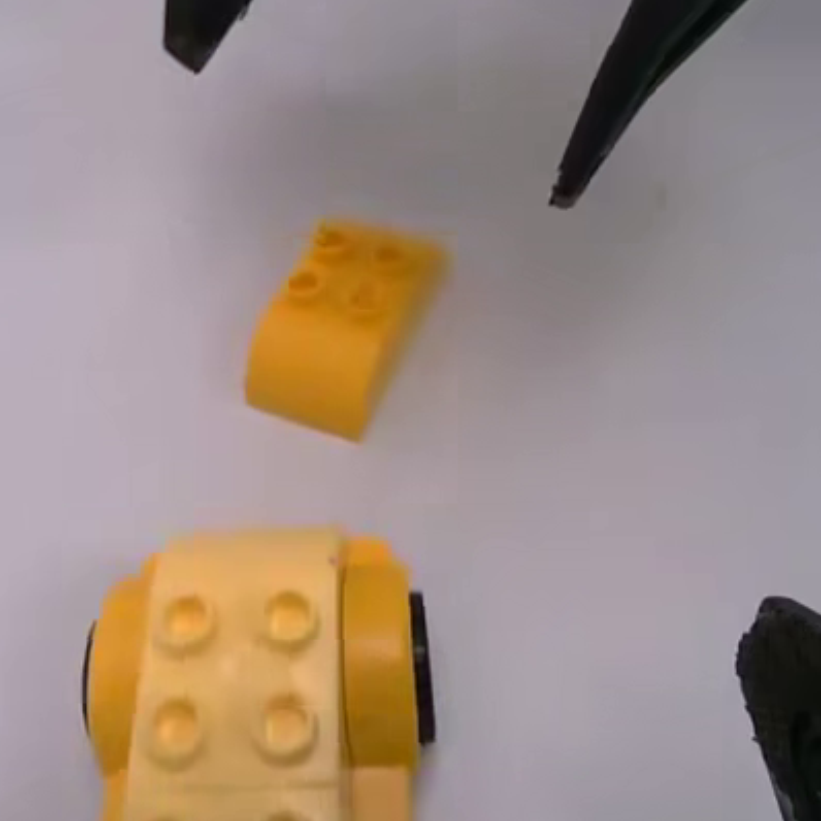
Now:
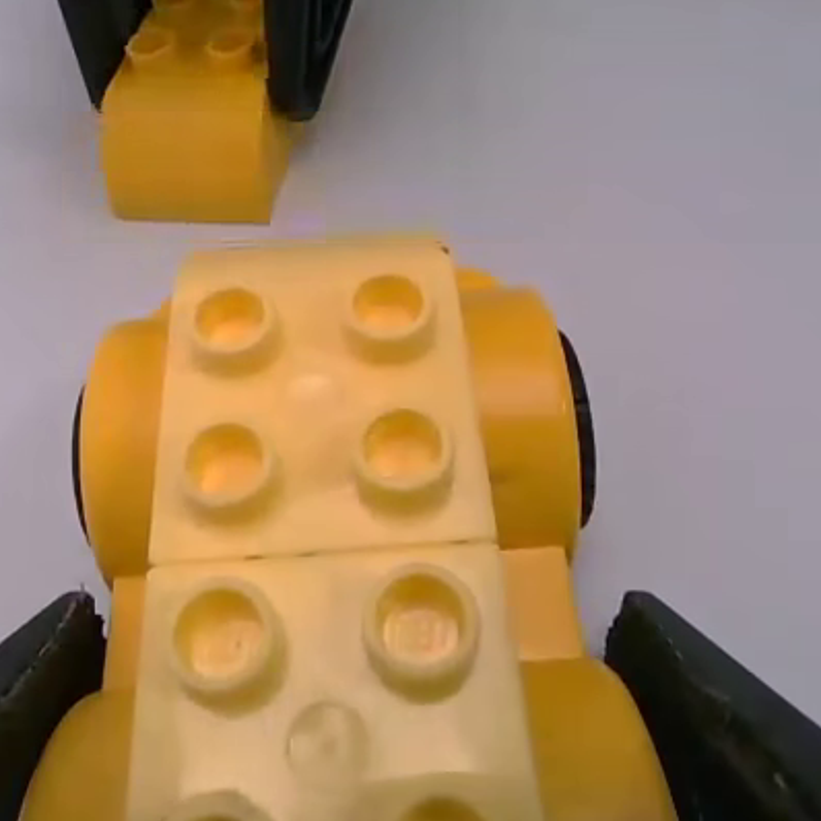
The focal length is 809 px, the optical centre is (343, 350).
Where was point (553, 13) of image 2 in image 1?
[642, 295]
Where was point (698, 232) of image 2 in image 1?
[729, 534]
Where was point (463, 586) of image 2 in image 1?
moved
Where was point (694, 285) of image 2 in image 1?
[718, 583]
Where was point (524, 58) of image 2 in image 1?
[612, 336]
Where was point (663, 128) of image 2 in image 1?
[716, 429]
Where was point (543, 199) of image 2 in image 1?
[609, 476]
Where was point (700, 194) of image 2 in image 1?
[737, 499]
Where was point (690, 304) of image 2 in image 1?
[712, 600]
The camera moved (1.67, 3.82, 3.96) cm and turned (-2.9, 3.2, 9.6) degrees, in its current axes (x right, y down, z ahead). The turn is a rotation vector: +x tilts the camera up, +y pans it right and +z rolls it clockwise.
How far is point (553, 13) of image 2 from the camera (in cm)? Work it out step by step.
Same point in image 1: (642, 295)
Lens distortion: small
Corrected for the turn = (642, 295) rotated by (2.9, -3.2, -9.6) degrees = (577, 210)
Shift in y = 210 - 13 = 197 px
Pixels from centre = 210 - 350 = -140 px
Depth = (focal length * move down - pixels from centre * move ahead) / shift = (809 * 3.82 - (-140) * 3.96) / 197 = (3090.38 - (-554.4)) / 197 = 3644.78 / 197 = 18.5 cm
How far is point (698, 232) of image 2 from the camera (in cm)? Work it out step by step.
Same point in image 1: (729, 534)
Lens distortion: small
Corrected for the turn = (729, 534) rotated by (2.9, -3.2, -9.6) degrees = (693, 427)
Shift in y = 427 - 232 = 195 px
Pixels from centre = 427 - 350 = 77 px
Depth = (focal length * move down - pixels from centre * move ahead) / shift = (809 * 3.82 - 77 * 3.96) / 195 = (3090.38 - 304.92) / 195 = 2785.46 / 195 = 14.3 cm
